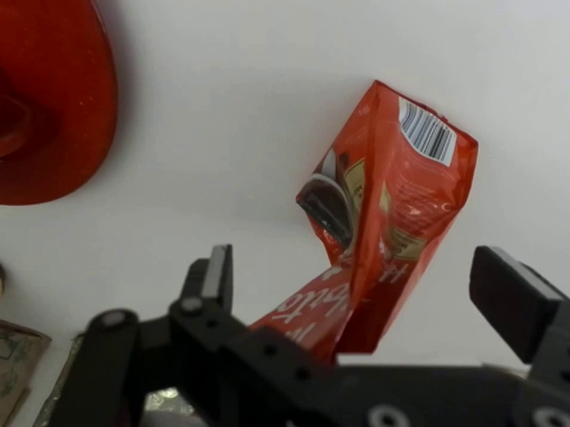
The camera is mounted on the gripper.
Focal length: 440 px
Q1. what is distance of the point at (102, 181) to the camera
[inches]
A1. 13.3

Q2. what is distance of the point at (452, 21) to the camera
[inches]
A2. 9.0

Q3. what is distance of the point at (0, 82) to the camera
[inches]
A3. 11.1

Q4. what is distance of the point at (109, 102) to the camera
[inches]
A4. 10.5

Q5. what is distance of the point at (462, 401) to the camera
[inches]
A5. 3.4

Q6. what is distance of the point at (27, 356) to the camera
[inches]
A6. 19.8

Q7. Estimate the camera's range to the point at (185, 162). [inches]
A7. 12.3

